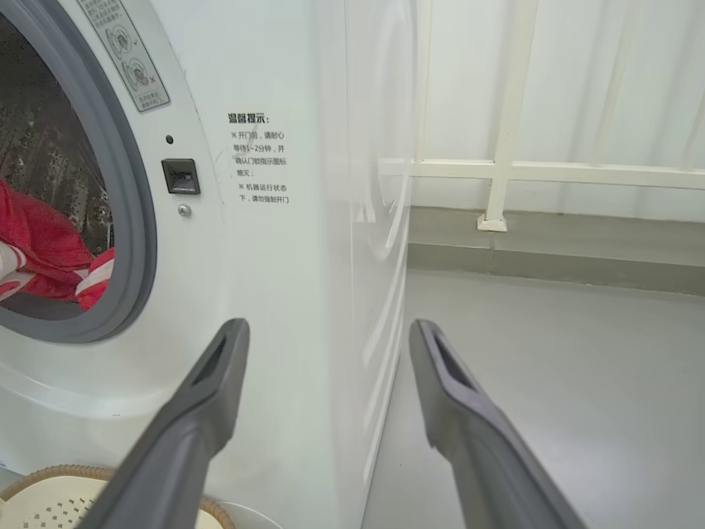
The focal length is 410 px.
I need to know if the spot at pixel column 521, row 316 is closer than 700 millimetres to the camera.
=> no
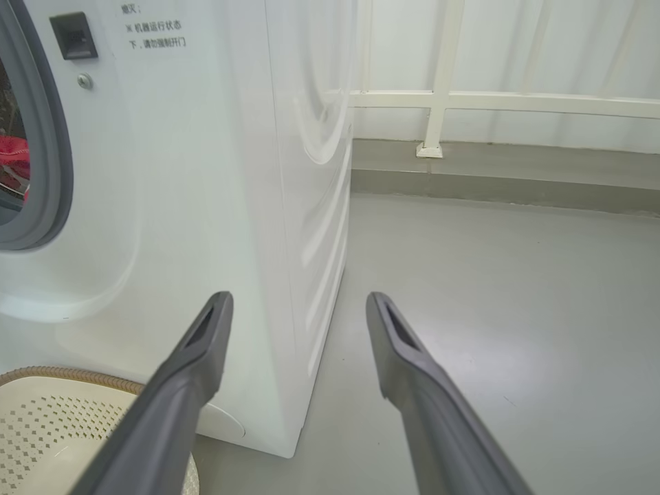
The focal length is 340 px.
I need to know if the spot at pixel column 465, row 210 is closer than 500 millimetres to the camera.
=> no
